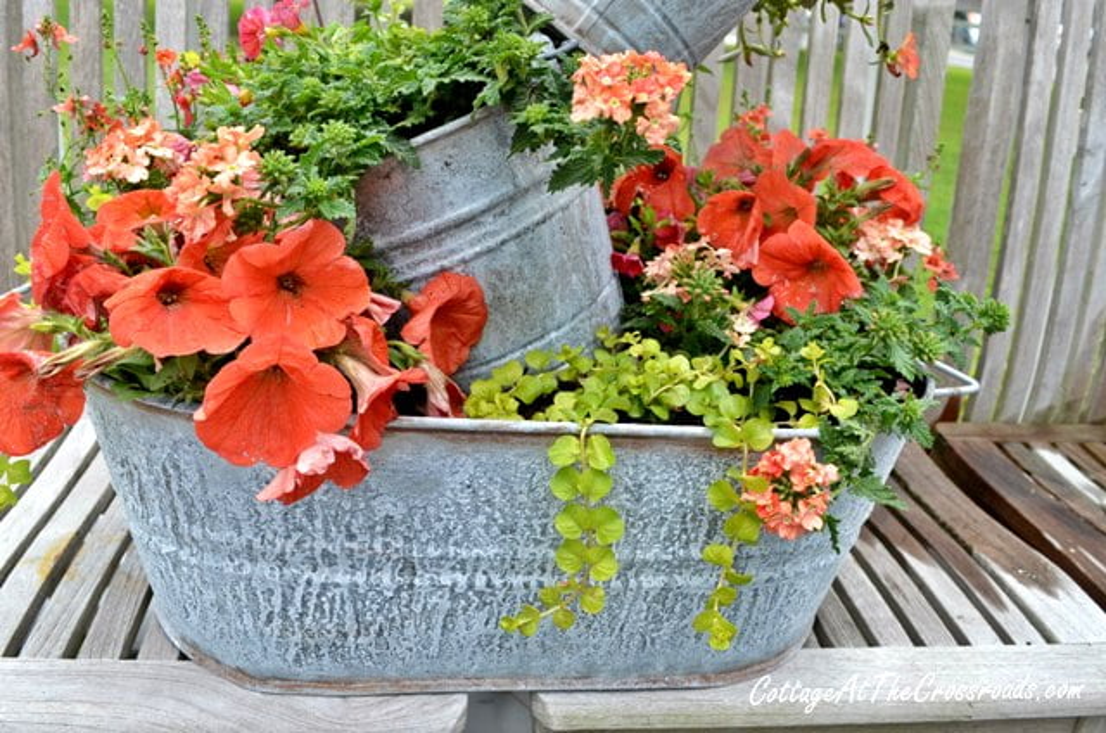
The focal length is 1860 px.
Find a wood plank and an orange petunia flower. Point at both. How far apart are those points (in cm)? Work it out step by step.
Wood plank: at (970, 574), depth ≈ 152.9 cm
Orange petunia flower: at (272, 405), depth ≈ 110.4 cm
Offset in the image plane ≈ 53.0 cm
Depth offset = 152.9 − 110.4 = 42.5 cm
Total distance = √(offset in the image plane² + depth offset²) = √(53.0² + 42.5²) = 67.9 cm
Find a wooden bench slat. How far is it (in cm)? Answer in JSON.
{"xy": [1004, 557], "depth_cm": 157.7}
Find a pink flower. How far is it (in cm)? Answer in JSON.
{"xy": [318, 469], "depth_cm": 107.4}
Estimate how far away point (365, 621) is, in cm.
123.4
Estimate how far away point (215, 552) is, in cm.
121.6
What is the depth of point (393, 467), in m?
1.166
